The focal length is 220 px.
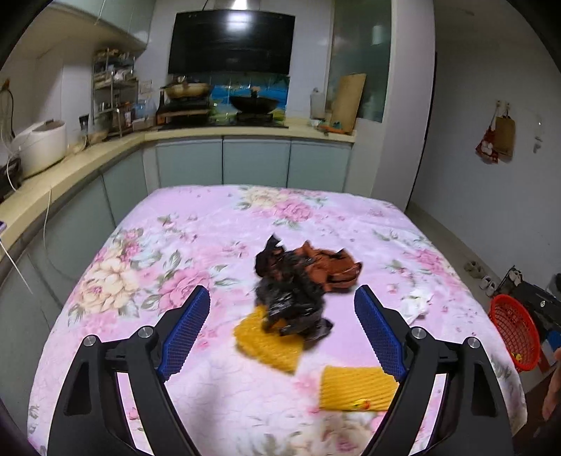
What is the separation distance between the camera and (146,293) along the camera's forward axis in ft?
0.759

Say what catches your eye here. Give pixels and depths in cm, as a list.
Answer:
- black bag (291, 302): 19.4 cm

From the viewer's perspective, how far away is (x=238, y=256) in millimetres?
316

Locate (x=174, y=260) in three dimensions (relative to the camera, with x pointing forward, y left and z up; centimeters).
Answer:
(28.9, 15.4, -4.7)

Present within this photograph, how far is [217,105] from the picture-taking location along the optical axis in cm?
136.8

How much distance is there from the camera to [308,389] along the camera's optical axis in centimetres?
16.0

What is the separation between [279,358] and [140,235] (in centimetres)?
30.2

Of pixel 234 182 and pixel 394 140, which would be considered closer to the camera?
pixel 394 140

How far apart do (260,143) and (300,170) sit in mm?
277

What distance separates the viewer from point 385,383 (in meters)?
0.149

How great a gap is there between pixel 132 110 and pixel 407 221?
159.8 centimetres

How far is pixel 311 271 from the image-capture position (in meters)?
0.227

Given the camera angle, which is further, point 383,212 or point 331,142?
point 331,142

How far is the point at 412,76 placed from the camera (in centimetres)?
74.7

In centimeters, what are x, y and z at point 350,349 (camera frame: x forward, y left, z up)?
(20.1, -7.6, -13.1)

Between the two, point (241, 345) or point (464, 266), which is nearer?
point (241, 345)

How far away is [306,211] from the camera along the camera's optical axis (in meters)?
0.450

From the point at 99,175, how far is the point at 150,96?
41.34 inches
